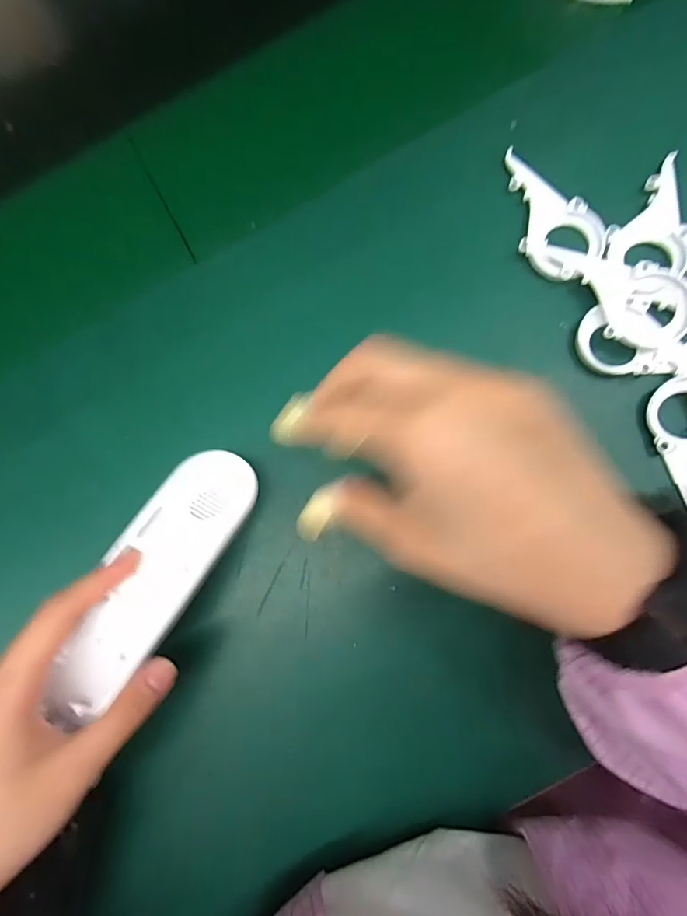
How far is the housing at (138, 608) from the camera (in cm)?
25.0
